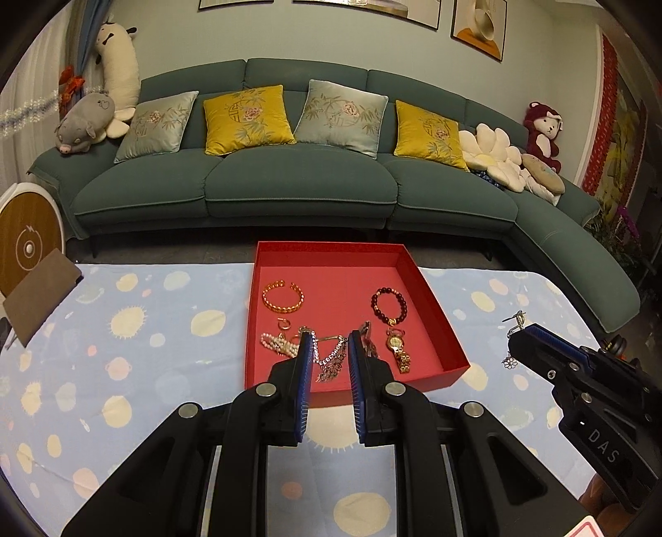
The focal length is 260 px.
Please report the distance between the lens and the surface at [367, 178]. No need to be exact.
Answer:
0.89 m.
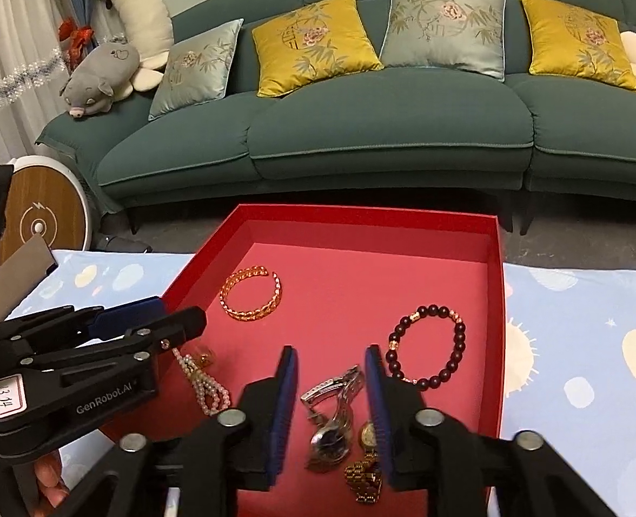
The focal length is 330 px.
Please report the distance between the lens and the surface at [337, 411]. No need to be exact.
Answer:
0.19 m.
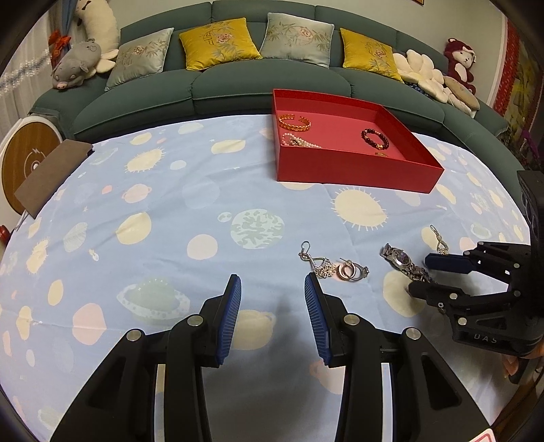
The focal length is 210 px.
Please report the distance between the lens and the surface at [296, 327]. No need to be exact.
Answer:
0.15 m.
